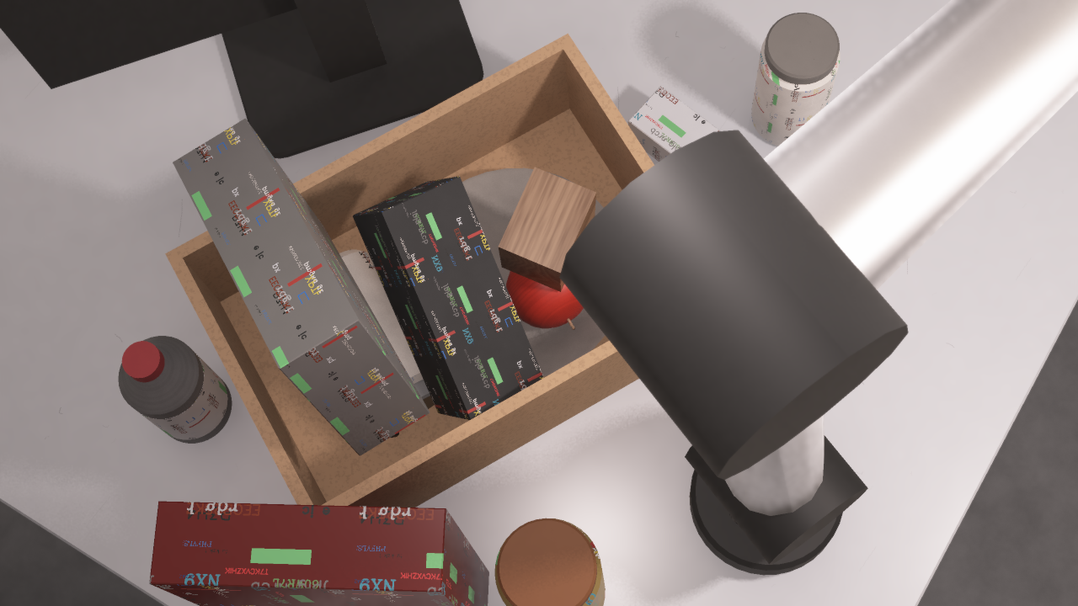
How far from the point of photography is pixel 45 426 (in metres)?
1.35

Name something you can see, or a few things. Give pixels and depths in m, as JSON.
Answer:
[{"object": "jar", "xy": [549, 566], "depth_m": 1.138}]

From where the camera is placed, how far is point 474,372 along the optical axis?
1.20 metres

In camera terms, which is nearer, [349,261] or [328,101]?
[349,261]

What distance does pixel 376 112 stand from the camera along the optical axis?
4.617ft

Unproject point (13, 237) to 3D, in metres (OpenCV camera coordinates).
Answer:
(-0.477, -0.059, 1.403)

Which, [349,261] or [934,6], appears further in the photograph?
[934,6]

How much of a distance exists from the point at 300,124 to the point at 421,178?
5.22 inches

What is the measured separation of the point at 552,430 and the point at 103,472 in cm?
38.9

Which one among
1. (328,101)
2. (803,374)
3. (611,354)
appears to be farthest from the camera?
(328,101)

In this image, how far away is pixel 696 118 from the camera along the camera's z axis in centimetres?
135.4

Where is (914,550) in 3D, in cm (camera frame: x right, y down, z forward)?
(30.7, 20.3, 126.6)

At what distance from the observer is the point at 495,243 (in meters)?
1.36

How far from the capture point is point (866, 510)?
1.28 metres

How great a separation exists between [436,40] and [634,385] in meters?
0.37

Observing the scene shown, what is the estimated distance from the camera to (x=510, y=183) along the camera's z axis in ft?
4.48

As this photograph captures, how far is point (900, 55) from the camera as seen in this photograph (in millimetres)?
681

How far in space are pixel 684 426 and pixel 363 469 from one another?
0.75 m
